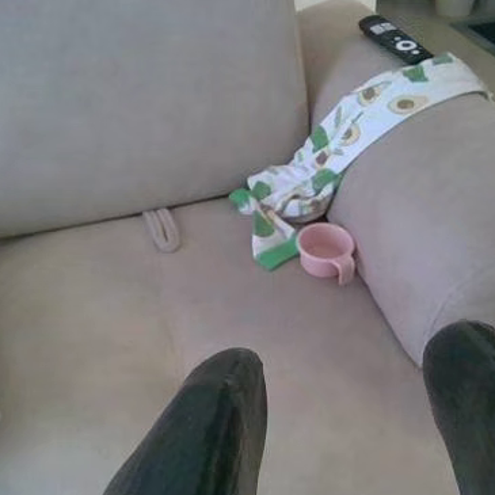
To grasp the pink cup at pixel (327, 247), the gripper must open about 7.0 cm.
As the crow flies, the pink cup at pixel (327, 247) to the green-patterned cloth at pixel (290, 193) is 12.1 cm.
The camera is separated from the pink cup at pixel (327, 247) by 75.0 cm.
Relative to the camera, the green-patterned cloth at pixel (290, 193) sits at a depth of 81.8 cm.
